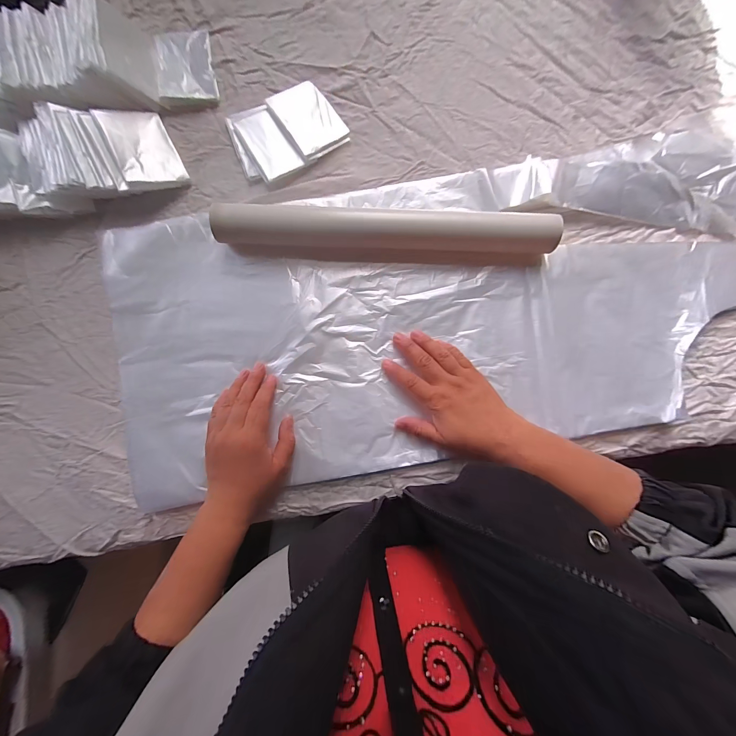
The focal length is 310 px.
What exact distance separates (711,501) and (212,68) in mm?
674

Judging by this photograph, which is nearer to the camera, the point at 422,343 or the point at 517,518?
the point at 517,518

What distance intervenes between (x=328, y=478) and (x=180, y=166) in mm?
394

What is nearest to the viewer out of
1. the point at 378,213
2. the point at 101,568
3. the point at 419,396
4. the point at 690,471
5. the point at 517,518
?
the point at 517,518

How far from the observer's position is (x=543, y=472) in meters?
0.284

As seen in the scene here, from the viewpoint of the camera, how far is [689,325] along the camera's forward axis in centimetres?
34.2

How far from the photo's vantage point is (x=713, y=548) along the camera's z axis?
0.235m

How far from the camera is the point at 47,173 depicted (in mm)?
333

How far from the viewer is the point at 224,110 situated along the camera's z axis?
14.87 inches

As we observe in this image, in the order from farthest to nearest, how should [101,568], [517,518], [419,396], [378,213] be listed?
[101,568] > [378,213] > [419,396] > [517,518]

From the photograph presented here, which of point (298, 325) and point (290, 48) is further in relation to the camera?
point (290, 48)

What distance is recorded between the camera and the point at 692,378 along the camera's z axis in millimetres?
351

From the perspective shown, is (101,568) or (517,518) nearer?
(517,518)

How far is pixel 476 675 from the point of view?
0.586 ft

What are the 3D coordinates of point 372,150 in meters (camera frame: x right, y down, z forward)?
(0.005, -0.260, 0.375)

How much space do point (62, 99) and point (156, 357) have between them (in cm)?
28.8

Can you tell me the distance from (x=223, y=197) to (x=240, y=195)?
0.020m

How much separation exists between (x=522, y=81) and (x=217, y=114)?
371mm

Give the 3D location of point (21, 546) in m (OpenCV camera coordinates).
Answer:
(-0.381, 0.196, 0.344)

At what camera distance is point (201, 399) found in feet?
1.126

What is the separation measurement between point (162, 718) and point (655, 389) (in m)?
0.486

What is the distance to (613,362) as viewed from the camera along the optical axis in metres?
0.348

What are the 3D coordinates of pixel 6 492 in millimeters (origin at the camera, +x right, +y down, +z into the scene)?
(-385, 133, 333)
